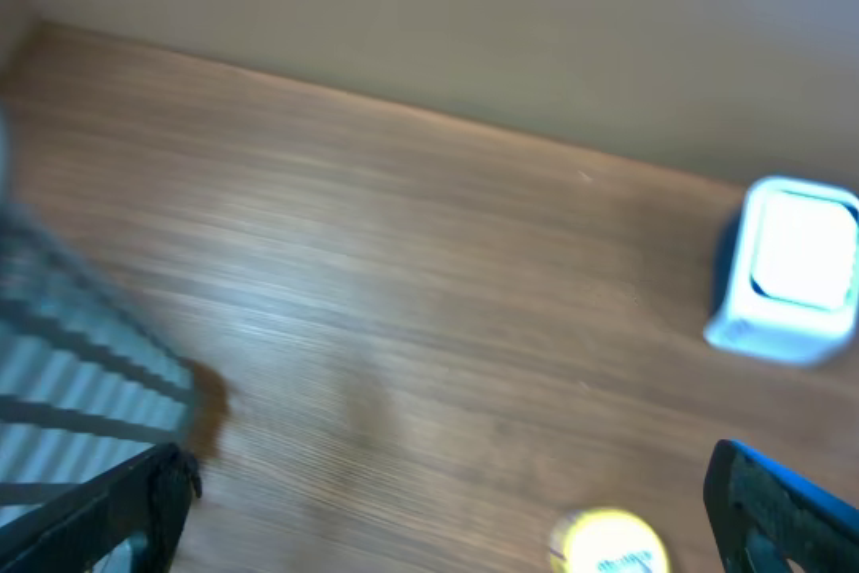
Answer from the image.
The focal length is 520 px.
Sideways, where's the small yellow can located at (605, 541) compared to the fingertips? Report lengths in millimeters. Digits only. Positive means right.
=> +92
From the camera, how far is the white barcode scanner located at (792, 252)? Report lengths in millimeters. Digits only.
=> 387
Where does the white barcode scanner located at (792, 252) sit, left or right, with respect to the gripper?
=> right
